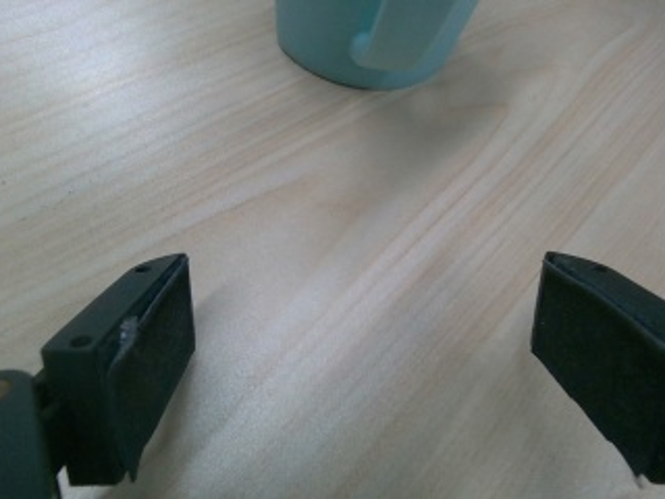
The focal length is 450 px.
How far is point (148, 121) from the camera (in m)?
0.14
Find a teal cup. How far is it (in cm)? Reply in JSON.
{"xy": [373, 44], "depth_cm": 11.8}
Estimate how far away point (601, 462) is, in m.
0.11
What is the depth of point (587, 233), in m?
0.14
